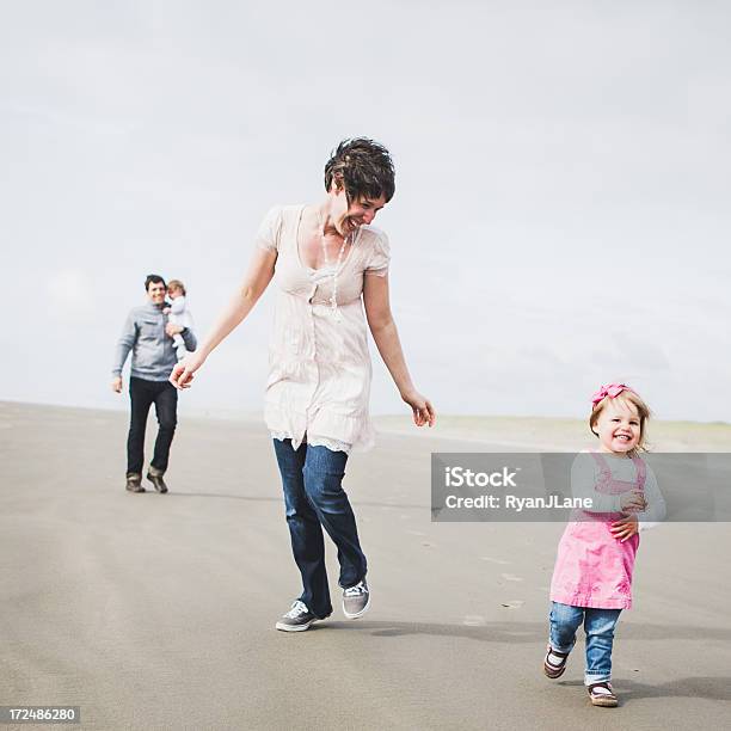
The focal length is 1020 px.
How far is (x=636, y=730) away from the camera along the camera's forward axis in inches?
140

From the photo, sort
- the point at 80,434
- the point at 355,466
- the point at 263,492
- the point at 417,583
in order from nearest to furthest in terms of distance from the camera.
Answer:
1. the point at 417,583
2. the point at 263,492
3. the point at 355,466
4. the point at 80,434

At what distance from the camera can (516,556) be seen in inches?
272

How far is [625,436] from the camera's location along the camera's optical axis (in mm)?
3969

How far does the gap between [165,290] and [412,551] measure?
4279 mm

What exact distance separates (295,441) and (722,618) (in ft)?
8.34

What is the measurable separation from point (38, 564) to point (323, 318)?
103 inches

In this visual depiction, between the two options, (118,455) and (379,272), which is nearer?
(379,272)

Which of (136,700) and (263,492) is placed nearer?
(136,700)

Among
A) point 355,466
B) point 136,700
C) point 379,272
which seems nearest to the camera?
point 136,700

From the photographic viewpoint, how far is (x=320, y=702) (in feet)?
12.0

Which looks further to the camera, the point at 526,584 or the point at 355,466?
the point at 355,466

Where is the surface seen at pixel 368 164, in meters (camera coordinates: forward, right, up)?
(4.16, 0.01, 0.82)

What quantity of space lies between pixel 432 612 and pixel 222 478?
20.7 ft

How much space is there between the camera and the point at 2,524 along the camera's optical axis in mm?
7336

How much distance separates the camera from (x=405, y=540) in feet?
24.5

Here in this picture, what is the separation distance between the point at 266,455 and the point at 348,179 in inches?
401

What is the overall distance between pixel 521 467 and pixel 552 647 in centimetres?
878

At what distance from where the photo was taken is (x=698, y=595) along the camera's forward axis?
5.90 metres

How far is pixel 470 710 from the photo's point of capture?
3666 millimetres

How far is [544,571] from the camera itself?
643 centimetres

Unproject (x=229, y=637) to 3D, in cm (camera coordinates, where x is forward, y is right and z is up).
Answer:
(450, -60, -120)

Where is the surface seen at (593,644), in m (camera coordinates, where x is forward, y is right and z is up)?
(3.90, 0.87, -1.06)
